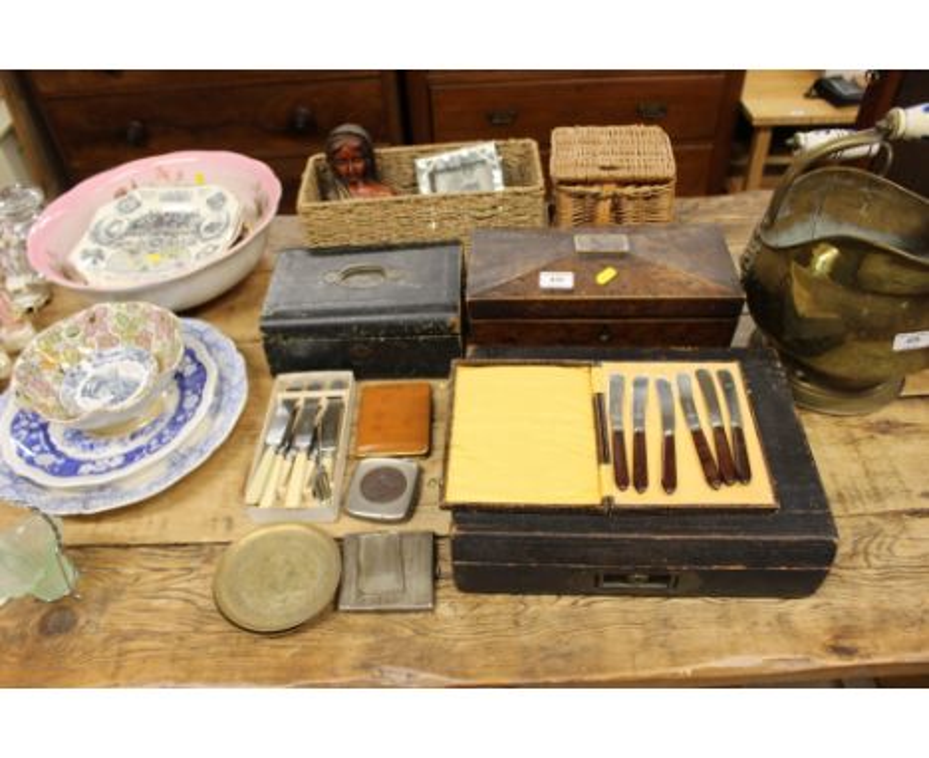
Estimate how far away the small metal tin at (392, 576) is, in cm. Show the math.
Edge pixels: (341, 573), (435, 573)
True size parallel to the image plane ≈ 11.4 cm
Apparent size = 435 - 341 = 94 px
Focal length ≈ 750 px
Depth = focal length × true size / apparent size = 750 × 11.4 / 94 = 91.0 cm
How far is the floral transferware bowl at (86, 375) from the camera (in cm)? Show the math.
Edge pixels: (13, 366), (179, 366)
True size parallel to the image plane ≈ 23.9 cm
Apparent size = 179 - 13 = 166 px
Depth = focal length × true size / apparent size = 750 × 23.9 / 166 = 108.0 cm
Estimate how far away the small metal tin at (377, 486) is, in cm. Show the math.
Edge pixels: (347, 490), (417, 490)
True size parallel to the image plane ≈ 9.3 cm
Apparent size = 417 - 347 = 70 px
Depth = focal length × true size / apparent size = 750 × 9.3 / 70 = 99.6 cm
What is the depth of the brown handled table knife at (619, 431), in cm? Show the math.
Edge pixels: (615, 373), (621, 489)
True size parallel to the image plane ≈ 14.3 cm
Apparent size = √((621 - 615)² + (489 - 373)²) = 116 px
Depth = focal length × true size / apparent size = 750 × 14.3 / 116 = 92.5 cm
